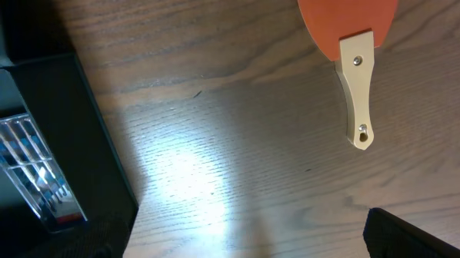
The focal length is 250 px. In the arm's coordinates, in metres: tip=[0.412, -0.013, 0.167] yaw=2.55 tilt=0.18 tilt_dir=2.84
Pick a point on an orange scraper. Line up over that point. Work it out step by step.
Orange scraper: at (348, 23)
Spot straight below the gripper: (215, 107)
Gap right in the image: about 0.123 m
Gap up in the image: about 0.080 m
Image right, in the arm's axes = (cos(yaw), sin(yaw)) = (cos(2.55), sin(2.55)) = (-0.830, 0.558)
Image up, in the arm's axes = (-sin(yaw), cos(yaw)) = (-0.558, -0.830)
Move = gap right * image right + gap up * image up = 0.123 * (-0.830, 0.558) + 0.080 * (-0.558, -0.830) = (-0.147, 0.002) m
New position = tip + move = (0.412, -0.013) + (-0.147, 0.002) = (0.265, -0.011) m
Length of the move = sqrt((-0.147)^2 + 0.002^2) = 0.147 m
Lined up already (within 0.02 m)? 0.147 >= 0.02, so no
